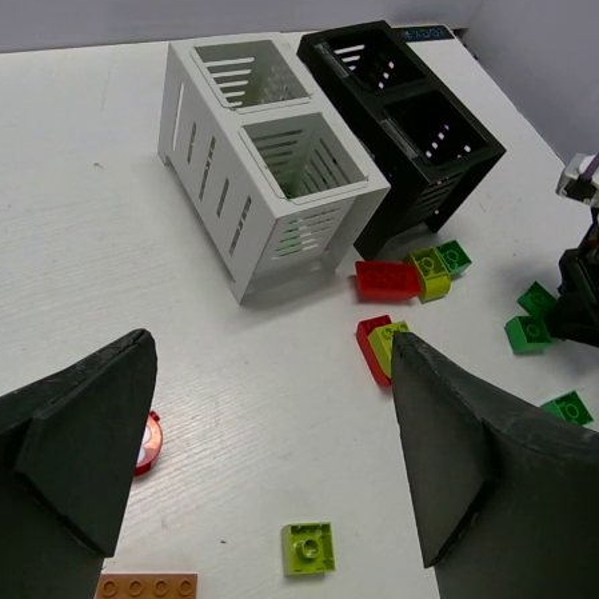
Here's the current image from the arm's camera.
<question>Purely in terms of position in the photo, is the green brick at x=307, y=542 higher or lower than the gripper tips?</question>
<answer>Lower</answer>
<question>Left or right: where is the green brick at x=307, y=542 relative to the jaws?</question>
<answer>Right</answer>
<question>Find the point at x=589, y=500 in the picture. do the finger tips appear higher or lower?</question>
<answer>Higher</answer>
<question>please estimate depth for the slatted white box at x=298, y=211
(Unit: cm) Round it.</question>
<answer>Approx. 37 cm</answer>
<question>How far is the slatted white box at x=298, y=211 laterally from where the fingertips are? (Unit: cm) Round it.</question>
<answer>Right 1 cm</answer>
